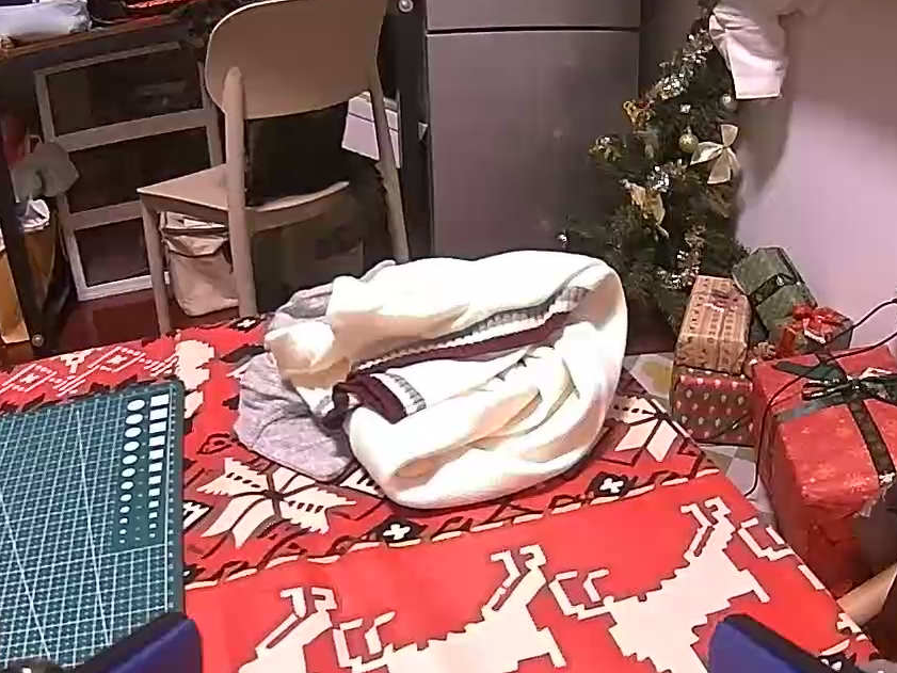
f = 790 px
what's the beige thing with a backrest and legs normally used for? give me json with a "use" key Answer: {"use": "sitting on"}
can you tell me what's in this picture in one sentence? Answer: a bunched-up cream knit garment and a grey one lie on a red reindeer-patterned cloth beside a green gridded mat, with a chair, a decorated christmas tree and wrapped gifts behind.
What's the actual width across the crumpled cream sweater at <486, 388>? Answer: 20 centimeters or so.
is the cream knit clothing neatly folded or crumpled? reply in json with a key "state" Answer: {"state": "crumpled"}
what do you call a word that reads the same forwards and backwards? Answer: a palindrome
